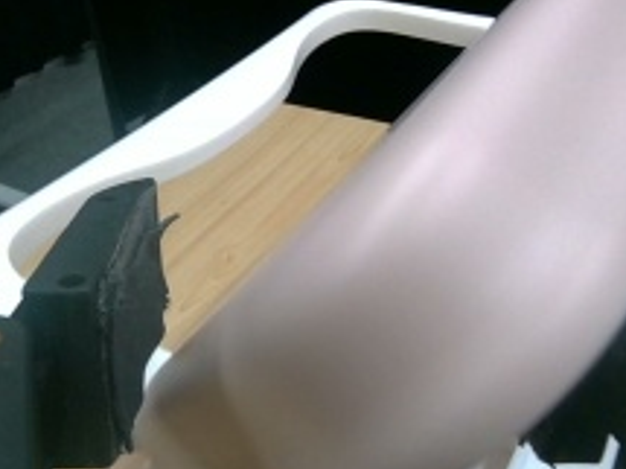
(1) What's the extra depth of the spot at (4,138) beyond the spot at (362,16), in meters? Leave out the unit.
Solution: 1.764
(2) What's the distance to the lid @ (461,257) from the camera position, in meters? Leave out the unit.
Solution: 0.069
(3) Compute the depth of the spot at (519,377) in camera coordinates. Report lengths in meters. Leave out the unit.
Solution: 0.068
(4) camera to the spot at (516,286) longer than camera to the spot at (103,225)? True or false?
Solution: False
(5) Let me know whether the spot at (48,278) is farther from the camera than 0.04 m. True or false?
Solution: True
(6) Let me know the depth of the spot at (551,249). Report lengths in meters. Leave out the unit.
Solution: 0.071
